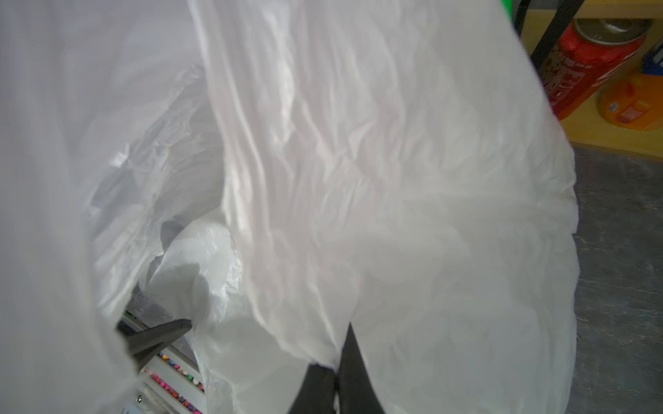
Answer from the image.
point (x=320, y=370) z-depth = 6.6 cm
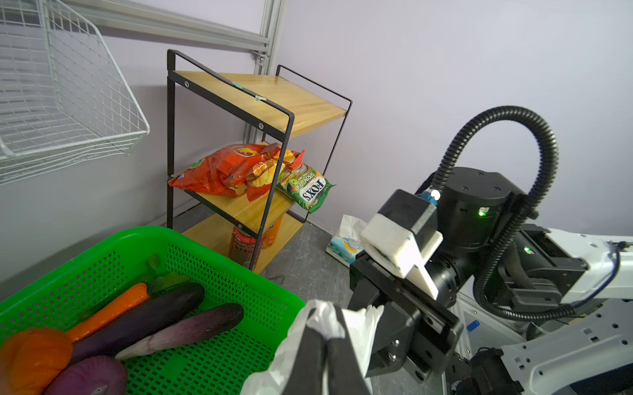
the green basket at (x=205, y=260) z-depth = 39.7 cm
